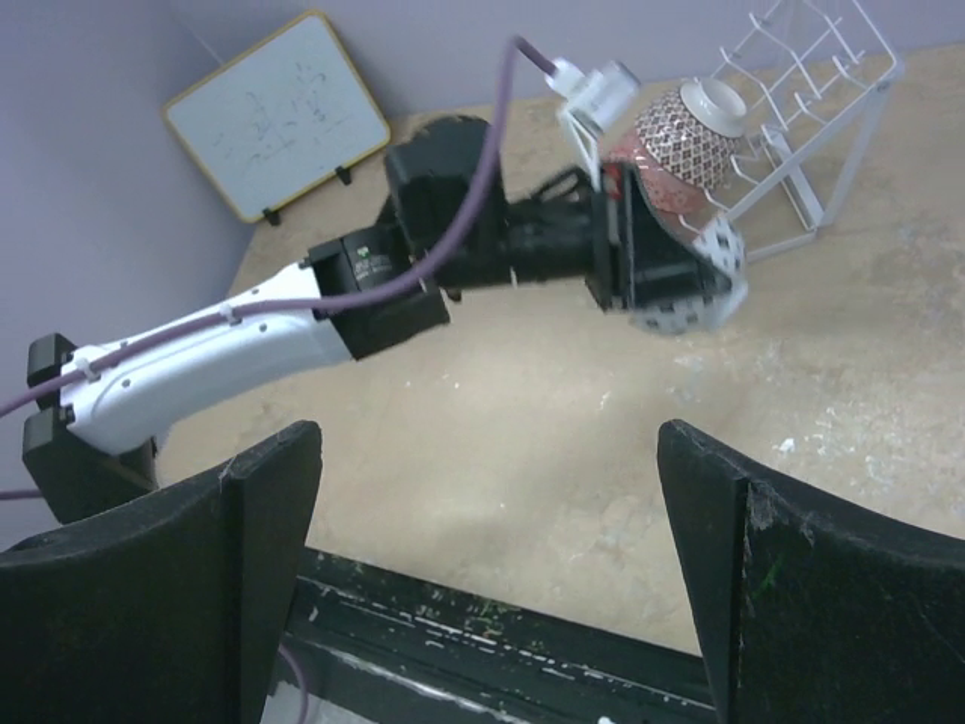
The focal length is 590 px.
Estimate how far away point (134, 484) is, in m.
0.409
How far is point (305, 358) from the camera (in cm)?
40.2
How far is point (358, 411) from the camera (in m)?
0.785
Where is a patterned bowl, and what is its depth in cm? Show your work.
Position in the image: (691, 128)
Endpoints: (663, 167), (736, 93)
Apparent size = √((736 − 663)² + (167 − 93)²) = 104 px
Physical size ≈ 9.4 cm
Distance from the camera = focal length × physical size / apparent size = 590 × 9.4 / 104 = 53.3 cm
